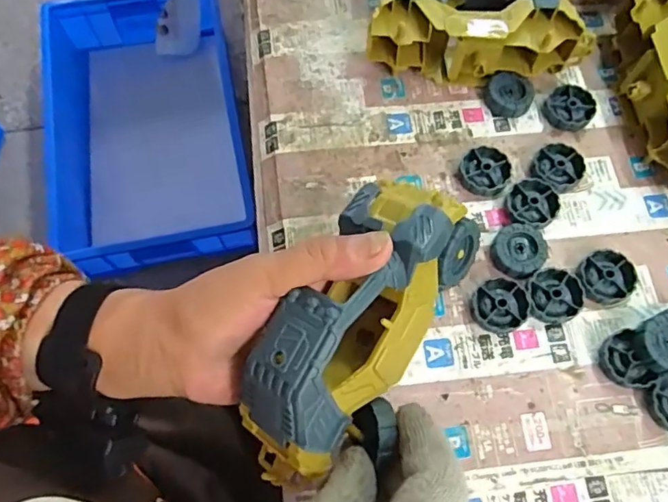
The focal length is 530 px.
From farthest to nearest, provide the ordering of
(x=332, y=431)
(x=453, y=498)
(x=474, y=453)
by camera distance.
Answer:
1. (x=474, y=453)
2. (x=332, y=431)
3. (x=453, y=498)

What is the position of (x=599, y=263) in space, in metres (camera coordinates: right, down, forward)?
(0.192, 0.009, 0.379)

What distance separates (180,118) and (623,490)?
1215 millimetres

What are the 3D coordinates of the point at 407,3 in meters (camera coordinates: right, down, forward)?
(0.058, -0.191, 0.420)

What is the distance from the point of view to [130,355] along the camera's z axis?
271mm

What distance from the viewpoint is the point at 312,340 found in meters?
0.244

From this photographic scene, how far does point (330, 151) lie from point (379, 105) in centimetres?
6.1

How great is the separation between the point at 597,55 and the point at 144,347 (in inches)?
17.16

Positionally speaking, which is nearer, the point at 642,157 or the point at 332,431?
the point at 332,431

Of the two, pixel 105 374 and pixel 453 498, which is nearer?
pixel 453 498

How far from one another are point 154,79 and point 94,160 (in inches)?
9.66

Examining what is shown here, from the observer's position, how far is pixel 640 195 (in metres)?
0.412

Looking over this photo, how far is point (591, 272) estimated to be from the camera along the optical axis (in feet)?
1.237

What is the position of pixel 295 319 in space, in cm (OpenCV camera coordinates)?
(-1.8, 3.3, 25.2)

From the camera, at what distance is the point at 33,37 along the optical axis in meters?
1.439

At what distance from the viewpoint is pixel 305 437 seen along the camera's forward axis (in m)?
0.246

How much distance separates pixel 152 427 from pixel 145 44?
3.909ft

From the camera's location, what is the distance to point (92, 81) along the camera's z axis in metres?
1.333

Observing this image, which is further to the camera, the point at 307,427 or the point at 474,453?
the point at 474,453

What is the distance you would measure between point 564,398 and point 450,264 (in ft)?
0.482

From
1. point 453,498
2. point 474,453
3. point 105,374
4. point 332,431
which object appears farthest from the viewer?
point 474,453

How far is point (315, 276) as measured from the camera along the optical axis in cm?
25.6

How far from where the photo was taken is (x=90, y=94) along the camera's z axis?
1.327 meters
